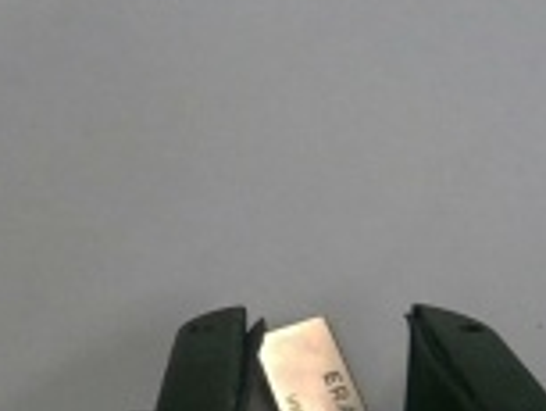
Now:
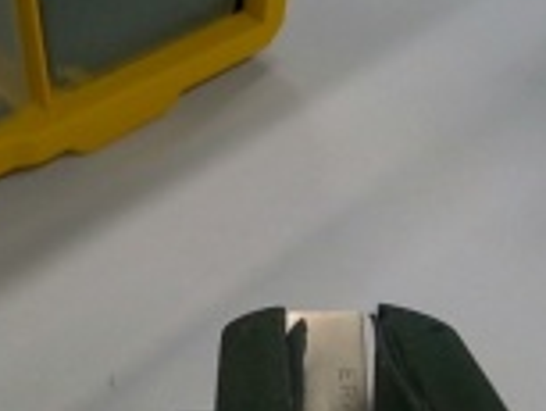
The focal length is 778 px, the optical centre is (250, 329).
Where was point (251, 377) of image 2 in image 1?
on the gripper
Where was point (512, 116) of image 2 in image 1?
out of view
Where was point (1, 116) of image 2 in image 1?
out of view
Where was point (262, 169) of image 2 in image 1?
out of view
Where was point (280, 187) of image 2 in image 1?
out of view
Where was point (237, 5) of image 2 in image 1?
out of view
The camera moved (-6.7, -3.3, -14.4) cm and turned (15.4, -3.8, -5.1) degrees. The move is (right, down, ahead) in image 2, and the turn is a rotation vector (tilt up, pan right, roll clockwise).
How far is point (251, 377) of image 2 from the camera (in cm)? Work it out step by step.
Match in image 1: it moves with the camera, so can't triangulate
Depth by eye ≈ 8.7 cm
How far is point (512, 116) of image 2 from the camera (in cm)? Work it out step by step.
Match in image 1: out of view, so can't triangulate
Depth by eye ≈ 39.4 cm
